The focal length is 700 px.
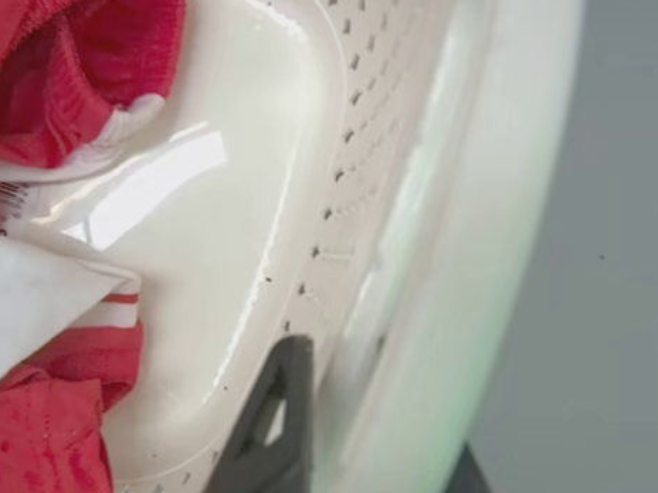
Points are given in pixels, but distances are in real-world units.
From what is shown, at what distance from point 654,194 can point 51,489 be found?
36.4 cm

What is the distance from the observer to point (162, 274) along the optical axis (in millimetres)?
233

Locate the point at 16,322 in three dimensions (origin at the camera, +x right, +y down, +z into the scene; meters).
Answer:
(-0.088, 0.021, 0.196)

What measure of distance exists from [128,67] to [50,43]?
2.6 centimetres

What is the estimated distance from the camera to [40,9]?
0.213 meters

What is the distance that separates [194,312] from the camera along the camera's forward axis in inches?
9.25

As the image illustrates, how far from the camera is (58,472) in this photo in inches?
7.65

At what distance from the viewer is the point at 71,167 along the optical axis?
0.774 ft

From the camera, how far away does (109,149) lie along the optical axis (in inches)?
9.44

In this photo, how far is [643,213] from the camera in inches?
16.22

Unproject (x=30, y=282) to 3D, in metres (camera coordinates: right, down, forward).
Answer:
(-0.085, 0.010, 0.198)

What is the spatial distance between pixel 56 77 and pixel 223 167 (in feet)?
0.194

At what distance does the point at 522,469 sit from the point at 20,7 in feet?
1.081

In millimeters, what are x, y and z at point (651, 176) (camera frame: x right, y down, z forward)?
(190, -41, 417)

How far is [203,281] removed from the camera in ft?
0.777

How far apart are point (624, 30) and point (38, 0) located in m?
0.343

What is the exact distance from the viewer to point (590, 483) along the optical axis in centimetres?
38.8
